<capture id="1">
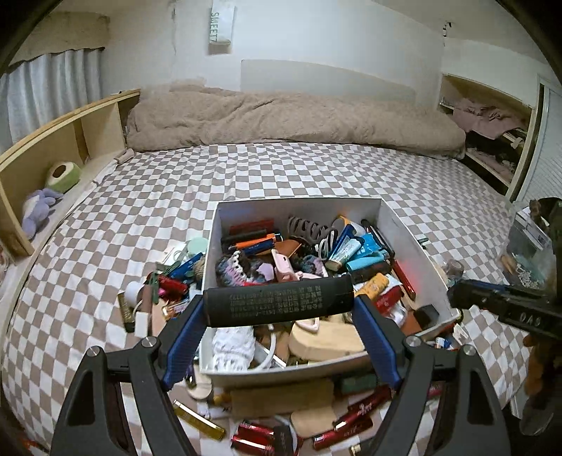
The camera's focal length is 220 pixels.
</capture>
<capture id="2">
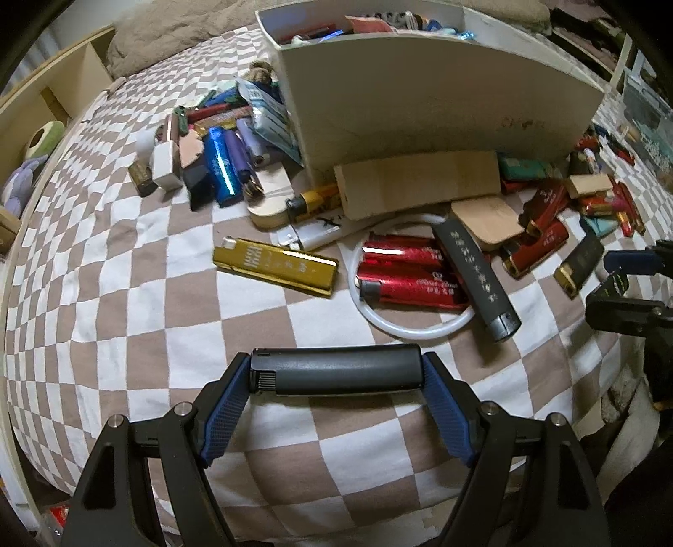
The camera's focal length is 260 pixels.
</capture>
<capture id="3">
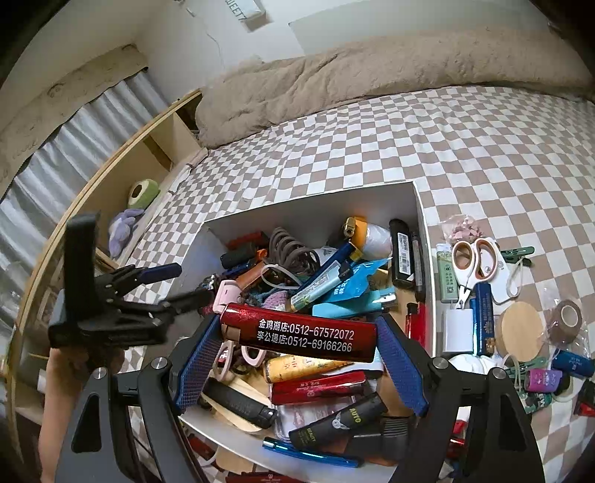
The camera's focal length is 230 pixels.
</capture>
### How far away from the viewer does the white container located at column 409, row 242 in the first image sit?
Looks like 12.2 inches.

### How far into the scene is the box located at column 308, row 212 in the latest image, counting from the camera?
Depth: 10.9 inches.

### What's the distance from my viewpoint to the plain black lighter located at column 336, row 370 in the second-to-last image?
Somewhere near 4.1 inches.

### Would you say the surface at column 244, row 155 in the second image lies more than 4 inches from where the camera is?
Yes

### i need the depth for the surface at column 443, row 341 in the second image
Around 5.0 inches.

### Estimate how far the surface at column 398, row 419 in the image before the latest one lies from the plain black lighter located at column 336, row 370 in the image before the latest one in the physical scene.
About 1.7 inches, straight-line.

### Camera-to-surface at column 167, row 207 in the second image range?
7.1 inches from the camera.

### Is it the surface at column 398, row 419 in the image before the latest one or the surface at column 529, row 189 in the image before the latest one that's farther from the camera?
The surface at column 529, row 189 in the image before the latest one is the farther one.

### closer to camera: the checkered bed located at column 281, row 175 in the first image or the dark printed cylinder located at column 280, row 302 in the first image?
the dark printed cylinder

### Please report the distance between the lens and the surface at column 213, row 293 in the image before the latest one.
Close to 5.7 inches.

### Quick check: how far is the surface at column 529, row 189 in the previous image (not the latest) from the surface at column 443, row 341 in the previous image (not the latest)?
roughly 6.4 inches

